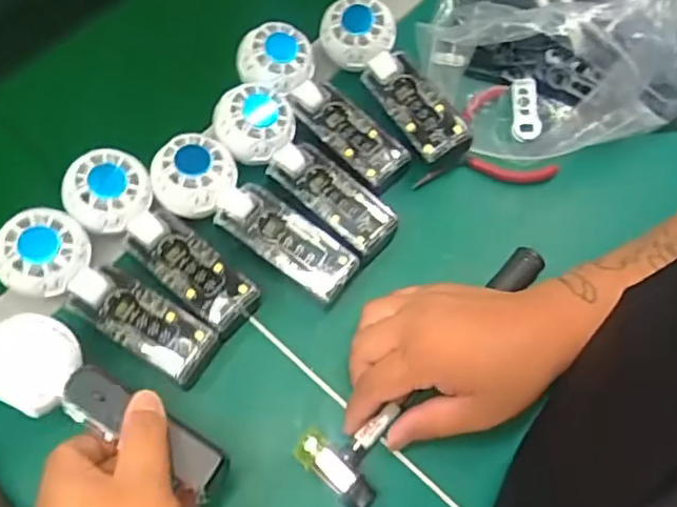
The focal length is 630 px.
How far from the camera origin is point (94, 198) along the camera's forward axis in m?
0.451

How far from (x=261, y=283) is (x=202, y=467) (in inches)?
6.07

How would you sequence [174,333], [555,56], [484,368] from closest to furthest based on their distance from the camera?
1. [484,368]
2. [174,333]
3. [555,56]

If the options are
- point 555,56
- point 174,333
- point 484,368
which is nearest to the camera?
point 484,368

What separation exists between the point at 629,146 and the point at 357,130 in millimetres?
240

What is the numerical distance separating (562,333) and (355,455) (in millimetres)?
157

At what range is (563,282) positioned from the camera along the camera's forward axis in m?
0.421

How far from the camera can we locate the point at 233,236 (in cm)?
46.3

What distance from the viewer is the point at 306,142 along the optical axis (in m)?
0.506

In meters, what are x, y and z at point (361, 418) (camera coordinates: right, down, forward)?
(0.015, 0.111, 0.421)

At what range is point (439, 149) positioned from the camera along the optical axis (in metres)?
0.502

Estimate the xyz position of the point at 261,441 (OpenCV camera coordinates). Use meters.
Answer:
(-0.054, 0.133, 0.441)

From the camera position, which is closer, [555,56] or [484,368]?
[484,368]

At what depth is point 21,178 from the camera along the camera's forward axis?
53.4 centimetres

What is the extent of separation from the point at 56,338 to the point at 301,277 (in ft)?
0.564

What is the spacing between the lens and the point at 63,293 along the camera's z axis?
0.449 meters

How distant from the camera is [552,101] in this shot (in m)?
0.554

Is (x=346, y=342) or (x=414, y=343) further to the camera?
(x=346, y=342)

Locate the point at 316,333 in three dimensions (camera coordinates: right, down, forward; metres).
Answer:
(-0.017, 0.061, 0.472)

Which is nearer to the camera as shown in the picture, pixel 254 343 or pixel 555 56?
pixel 254 343

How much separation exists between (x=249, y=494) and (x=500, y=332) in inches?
8.02

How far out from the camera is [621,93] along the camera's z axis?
544mm

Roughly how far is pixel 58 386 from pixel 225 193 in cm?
17.6
